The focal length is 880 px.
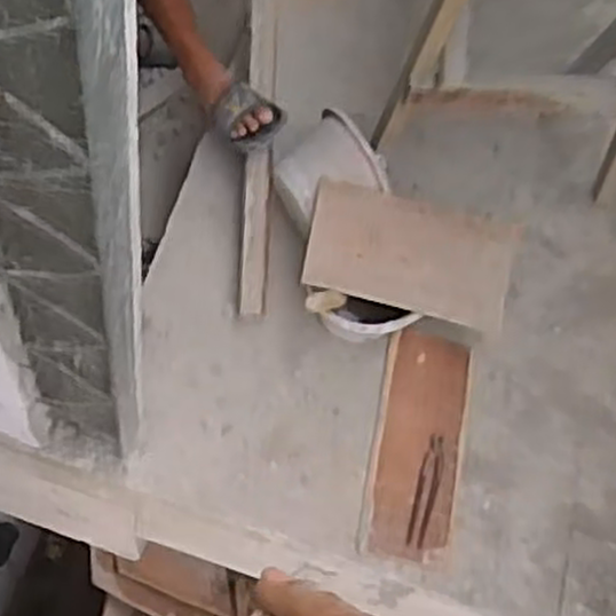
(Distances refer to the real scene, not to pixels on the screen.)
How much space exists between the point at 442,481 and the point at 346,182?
1.845 feet

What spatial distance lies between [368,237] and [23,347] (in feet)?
2.166

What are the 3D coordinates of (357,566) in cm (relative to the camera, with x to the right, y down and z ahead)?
(8.8, 46.8, 156.6)

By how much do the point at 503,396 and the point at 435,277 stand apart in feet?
0.978

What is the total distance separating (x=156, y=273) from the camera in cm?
173.2

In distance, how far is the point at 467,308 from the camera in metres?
1.587

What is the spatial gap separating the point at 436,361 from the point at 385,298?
0.629 ft

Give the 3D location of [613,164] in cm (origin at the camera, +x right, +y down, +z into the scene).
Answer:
(59.7, -27.3, 192.3)

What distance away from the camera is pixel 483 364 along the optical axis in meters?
1.734

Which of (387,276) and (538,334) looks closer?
(387,276)

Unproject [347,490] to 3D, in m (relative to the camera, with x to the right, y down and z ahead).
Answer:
(0.069, 0.337, 1.601)

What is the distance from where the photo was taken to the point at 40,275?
1052mm

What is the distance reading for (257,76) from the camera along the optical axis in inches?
69.13

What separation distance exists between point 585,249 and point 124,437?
1048 mm

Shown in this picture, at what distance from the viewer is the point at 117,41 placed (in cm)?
74.4

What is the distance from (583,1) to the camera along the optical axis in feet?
6.440

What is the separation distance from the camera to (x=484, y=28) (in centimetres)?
205.7

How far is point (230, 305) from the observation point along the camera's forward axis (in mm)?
1688

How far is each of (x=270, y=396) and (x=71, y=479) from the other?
408mm
